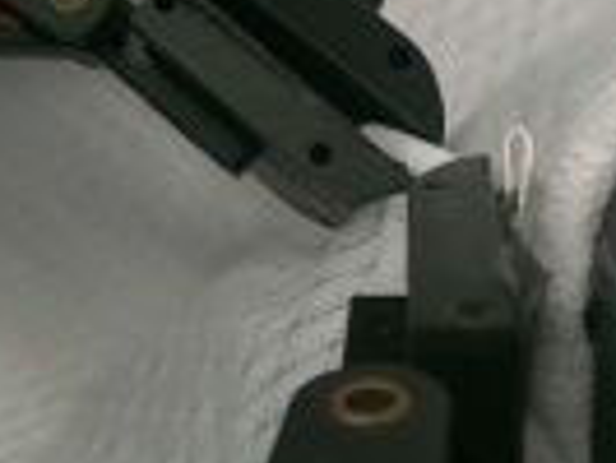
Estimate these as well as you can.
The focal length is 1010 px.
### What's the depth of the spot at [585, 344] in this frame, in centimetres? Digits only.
8.4

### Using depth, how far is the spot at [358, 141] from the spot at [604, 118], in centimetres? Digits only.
4.4

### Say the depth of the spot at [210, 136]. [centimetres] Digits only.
13.6

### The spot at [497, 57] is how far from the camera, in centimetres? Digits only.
18.6

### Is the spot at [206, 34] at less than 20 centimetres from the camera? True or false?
true

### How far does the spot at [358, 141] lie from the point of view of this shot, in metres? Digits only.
0.134

